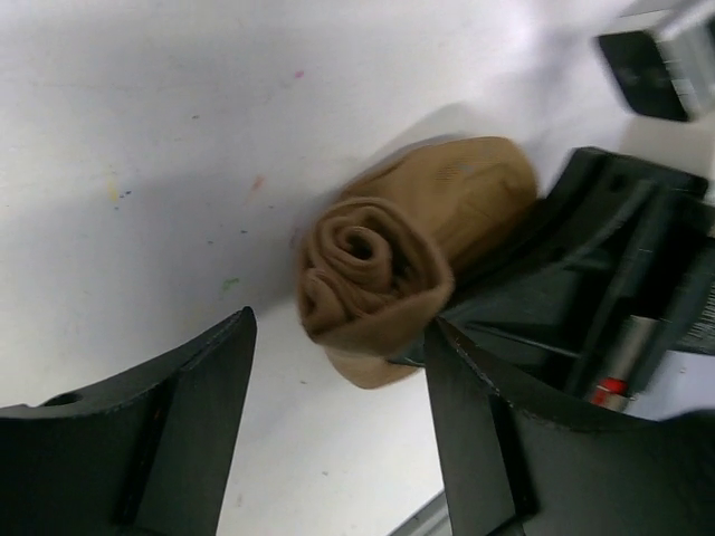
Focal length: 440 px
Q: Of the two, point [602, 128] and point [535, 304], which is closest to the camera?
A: point [535, 304]
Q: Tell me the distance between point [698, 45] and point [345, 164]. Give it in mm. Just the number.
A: 129
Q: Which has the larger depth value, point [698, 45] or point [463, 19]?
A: point [463, 19]
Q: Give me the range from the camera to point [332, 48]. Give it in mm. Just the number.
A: 160
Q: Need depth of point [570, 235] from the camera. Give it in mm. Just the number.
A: 169
